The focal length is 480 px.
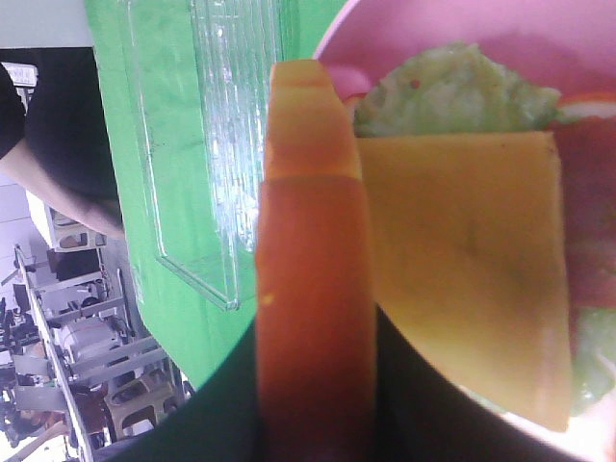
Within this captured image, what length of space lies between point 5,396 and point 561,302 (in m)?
4.04

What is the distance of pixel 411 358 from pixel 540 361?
2.59 inches

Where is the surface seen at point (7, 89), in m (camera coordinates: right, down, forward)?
(-0.461, -0.190, 0.747)

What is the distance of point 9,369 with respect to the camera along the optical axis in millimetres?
3513

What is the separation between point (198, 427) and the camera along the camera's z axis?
70 mm

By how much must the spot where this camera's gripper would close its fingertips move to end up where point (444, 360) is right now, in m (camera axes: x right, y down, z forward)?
(0.045, 0.017, 0.039)

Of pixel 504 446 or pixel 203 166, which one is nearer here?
pixel 504 446

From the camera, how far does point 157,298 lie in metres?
0.59

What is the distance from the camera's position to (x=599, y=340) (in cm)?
12.3

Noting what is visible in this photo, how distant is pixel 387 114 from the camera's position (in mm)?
167

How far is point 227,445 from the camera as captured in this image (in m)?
0.07

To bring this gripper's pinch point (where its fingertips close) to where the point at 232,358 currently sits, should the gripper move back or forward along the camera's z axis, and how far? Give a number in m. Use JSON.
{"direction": "back", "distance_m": 0.029}

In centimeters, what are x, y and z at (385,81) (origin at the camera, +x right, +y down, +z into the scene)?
(2.7, -4.6, 16.6)

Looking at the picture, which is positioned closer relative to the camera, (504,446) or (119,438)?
(504,446)

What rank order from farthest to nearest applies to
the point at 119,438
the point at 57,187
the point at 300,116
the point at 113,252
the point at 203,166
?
the point at 113,252
the point at 119,438
the point at 57,187
the point at 203,166
the point at 300,116

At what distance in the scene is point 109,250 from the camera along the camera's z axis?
13.411ft

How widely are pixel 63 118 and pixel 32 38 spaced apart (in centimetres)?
20.1

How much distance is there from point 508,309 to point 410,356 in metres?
0.06

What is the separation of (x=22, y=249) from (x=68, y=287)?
20.58 inches

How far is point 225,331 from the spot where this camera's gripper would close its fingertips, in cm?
32.0

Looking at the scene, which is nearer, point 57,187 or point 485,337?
point 485,337

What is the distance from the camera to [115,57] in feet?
1.73

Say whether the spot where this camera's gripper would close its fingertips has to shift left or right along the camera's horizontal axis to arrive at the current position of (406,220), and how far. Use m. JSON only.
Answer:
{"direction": "right", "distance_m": 0.032}

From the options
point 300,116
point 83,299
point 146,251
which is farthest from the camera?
point 83,299

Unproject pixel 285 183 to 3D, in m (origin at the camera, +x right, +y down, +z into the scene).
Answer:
(-0.004, -0.005, 0.082)

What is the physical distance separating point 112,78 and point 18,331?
13.635 feet

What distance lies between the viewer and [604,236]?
0.11 m
